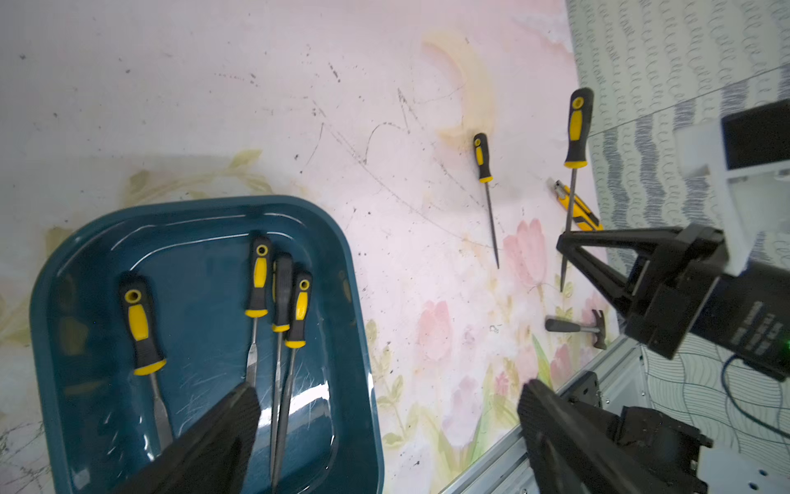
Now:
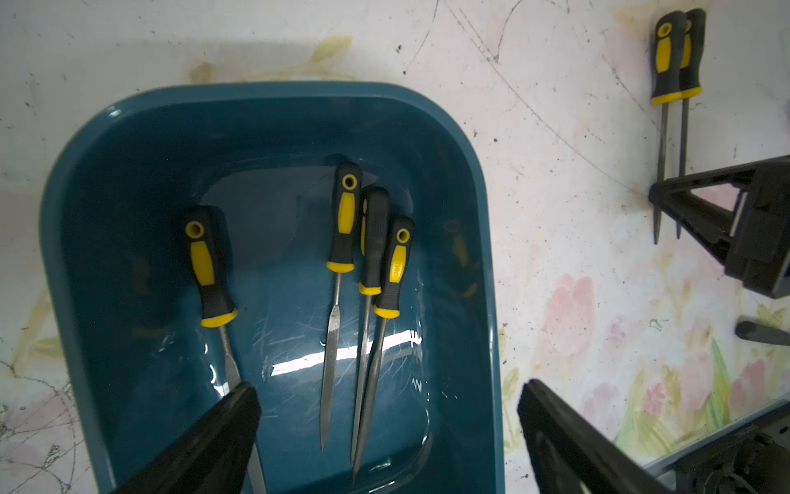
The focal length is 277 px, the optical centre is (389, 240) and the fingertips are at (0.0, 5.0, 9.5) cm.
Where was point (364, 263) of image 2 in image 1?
[275, 308]
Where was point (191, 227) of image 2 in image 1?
[130, 294]
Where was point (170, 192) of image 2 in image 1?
[107, 267]
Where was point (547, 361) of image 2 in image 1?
[422, 366]
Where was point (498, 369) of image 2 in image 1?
[377, 379]
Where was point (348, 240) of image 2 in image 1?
[262, 292]
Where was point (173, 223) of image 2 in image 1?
[108, 291]
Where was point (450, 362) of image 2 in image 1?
[346, 378]
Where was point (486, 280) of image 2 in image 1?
[358, 316]
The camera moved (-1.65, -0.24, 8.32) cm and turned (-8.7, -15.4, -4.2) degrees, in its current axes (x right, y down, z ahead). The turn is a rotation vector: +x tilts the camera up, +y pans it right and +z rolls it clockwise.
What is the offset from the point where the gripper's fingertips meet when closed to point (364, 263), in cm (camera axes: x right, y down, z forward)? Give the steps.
Same point in image 1: (275, 308)
Lens distortion: small
With the camera's turn undone = (275, 308) rotated by (8.7, 15.4, 4.2) degrees = (354, 256)
Shift in x = 354 - 364 = -10 px
Pixels from centre = 354 - 389 = -35 px
Depth = (focal length · move right - pixels from centre · move ahead) / shift = (277 · (-1.65) - (-35) · 8.32) / (-10) = (-457.05 - (-291.2)) / (-10) = -165.85 / (-10) = 16.6 cm
Right of the camera = (x - centre x) · depth / focal length = (364 - 389) · 16.6 / 277 = -1.5 cm
Down from the camera = (y - centre y) · depth / focal length = (263 - 240) · 16.6 / 277 = 1.4 cm
Offset = (right, down, depth) - fingertips = (-1.5, 1.4, 16.6) - (0.0, 5.0, 9.5) = (-1.5, -3.6, 7.1) cm
If I closed now, would that point be between the fingertips? no
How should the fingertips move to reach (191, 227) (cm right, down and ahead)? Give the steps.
Same point in image 1: (130, 294)
Lens distortion: small
With the camera's turn undone = (130, 294) rotated by (8.7, 15.4, 4.2) degrees = (245, 232)
Shift in x = 245 - 191 = 54 px
Pixels from centre = 245 - 389 = -144 px
Depth = (focal length · move right - pixels from centre · move ahead) / shift = (277 · (-1.65) - (-144) · 8.32) / 54 = (-457.05 - (-1198.08)) / 54 = 741.03 / 54 = 13.7 cm
Right of the camera = (x - centre x) · depth / focal length = (191 - 389) · 13.7 / 277 = -9.8 cm
Down from the camera = (y - centre y) · depth / focal length = (227 - 240) · 13.7 / 277 = -0.6 cm
Offset = (right, down, depth) - fingertips = (-9.8, -0.6, 13.7) - (0.0, 5.0, 9.5) = (-9.8, -5.6, 4.2) cm
If I closed now, would that point be between the fingertips? no
